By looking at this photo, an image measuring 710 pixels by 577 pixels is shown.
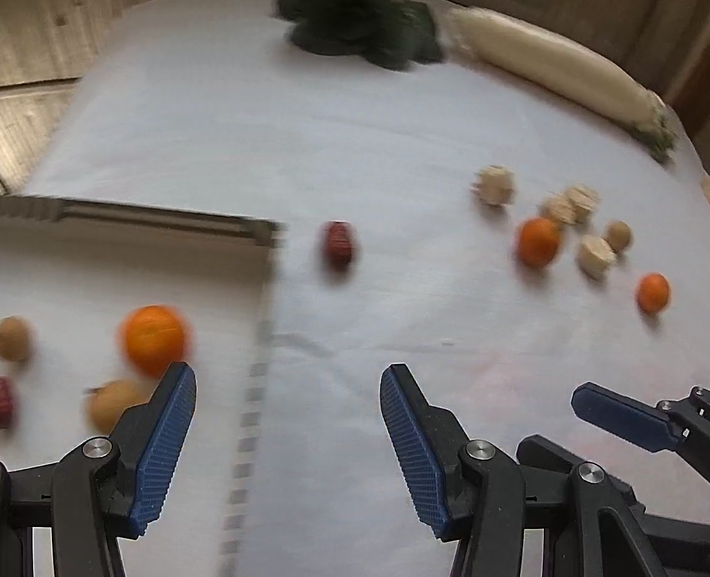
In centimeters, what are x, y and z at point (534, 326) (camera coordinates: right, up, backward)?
(11.3, -2.4, -23.3)

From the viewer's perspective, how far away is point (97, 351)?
17.0 centimetres

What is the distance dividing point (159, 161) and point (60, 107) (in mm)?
679

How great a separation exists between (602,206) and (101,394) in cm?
39.2

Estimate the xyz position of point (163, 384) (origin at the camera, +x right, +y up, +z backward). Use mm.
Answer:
(-51, -27, -97)

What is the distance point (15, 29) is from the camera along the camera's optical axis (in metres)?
0.422

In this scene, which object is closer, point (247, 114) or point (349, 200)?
point (349, 200)

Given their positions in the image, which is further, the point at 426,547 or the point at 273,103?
the point at 273,103

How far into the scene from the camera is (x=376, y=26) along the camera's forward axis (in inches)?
13.06

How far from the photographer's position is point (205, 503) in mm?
151

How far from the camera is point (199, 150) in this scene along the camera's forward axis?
0.247 metres

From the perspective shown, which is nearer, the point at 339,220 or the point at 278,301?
the point at 278,301

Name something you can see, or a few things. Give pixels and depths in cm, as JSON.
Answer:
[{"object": "brownish round fruit", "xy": [11, 339], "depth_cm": 14.3}, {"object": "long white radish", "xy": [551, 61], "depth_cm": 35.2}, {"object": "leafy green vegetable", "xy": [344, 16], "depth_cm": 32.8}, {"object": "white-covered counter", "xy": [357, 146], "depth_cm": 27.5}]

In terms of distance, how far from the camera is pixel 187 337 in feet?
0.551

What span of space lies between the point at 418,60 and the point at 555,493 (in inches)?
15.54

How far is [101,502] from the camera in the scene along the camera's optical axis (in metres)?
0.057

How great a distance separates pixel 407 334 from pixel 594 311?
0.149m

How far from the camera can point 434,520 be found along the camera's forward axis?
71 mm
